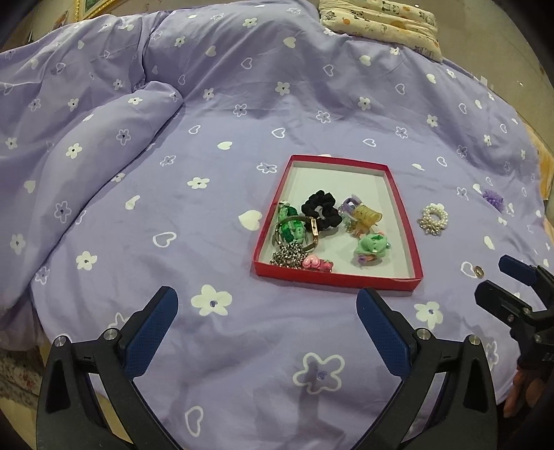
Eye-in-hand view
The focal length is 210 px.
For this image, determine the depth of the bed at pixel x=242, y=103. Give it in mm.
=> Roughly 545 millimeters.
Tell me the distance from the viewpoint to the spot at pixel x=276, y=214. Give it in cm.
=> Roughly 33.9 centimeters.
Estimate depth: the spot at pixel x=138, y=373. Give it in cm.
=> Estimated at 5.7 centimeters.
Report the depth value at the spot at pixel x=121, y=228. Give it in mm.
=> About 310 millimeters.
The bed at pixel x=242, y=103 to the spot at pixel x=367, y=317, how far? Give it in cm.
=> 62.1 centimeters or so.
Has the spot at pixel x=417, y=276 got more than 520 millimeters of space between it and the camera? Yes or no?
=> No
